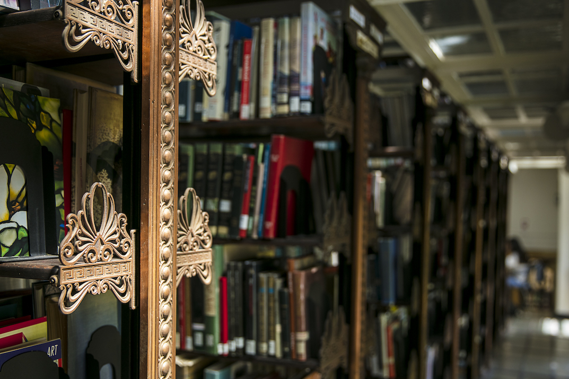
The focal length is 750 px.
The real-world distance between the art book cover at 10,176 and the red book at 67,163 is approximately 0.13 m.
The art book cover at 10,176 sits 1.21 m from the camera.
